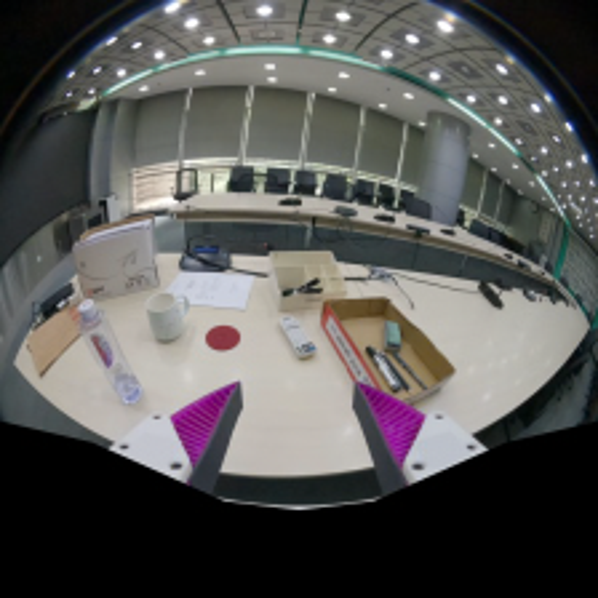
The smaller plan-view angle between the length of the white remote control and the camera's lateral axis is 66°.
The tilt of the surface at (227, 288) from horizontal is 1°.
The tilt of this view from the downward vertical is 57°.
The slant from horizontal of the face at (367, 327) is 1°.
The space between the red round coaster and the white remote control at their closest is 10.7 centimeters.
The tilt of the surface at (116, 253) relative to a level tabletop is 90°.
